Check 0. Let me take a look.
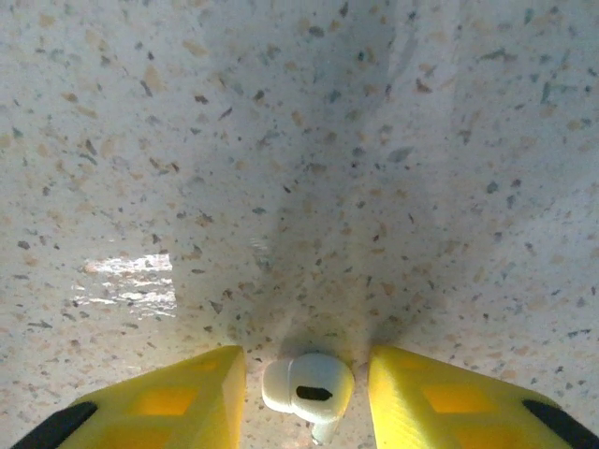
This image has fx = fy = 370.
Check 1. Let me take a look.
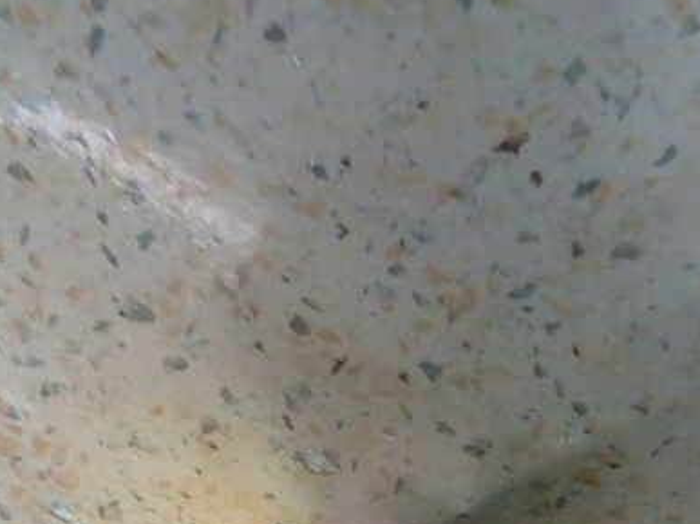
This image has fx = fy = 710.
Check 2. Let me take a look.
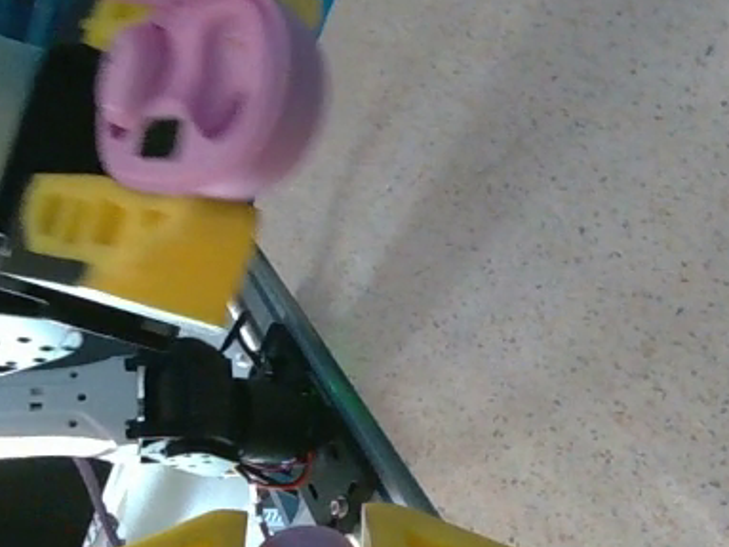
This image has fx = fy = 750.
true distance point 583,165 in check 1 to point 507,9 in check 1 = 0.7 inches
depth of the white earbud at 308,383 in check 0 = 3.3 inches
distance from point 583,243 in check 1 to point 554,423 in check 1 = 0.9 inches
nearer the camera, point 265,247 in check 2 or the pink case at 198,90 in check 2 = The pink case at 198,90 in check 2
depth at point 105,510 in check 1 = 4.0 inches
